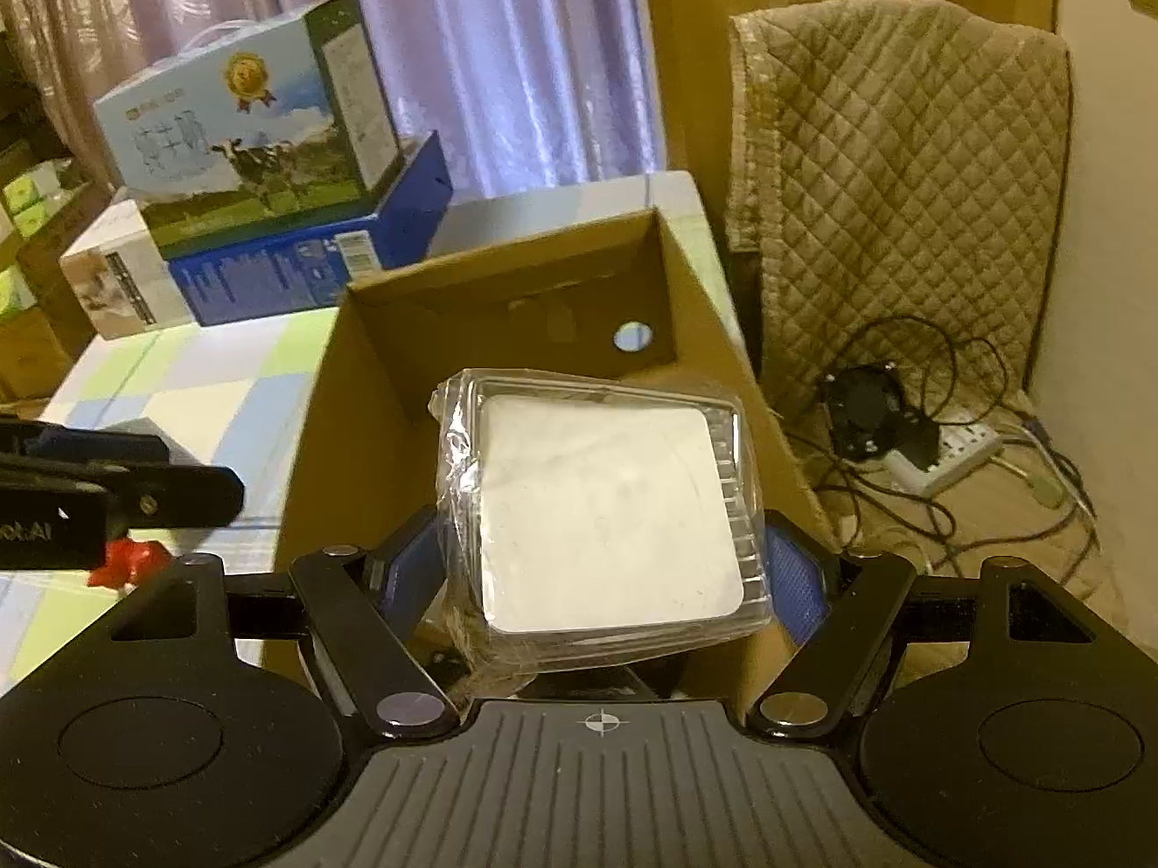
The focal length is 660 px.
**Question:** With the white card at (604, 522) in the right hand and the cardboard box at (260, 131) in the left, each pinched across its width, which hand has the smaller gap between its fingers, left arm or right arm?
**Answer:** right arm

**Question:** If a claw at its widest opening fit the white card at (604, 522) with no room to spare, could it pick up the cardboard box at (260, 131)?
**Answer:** no

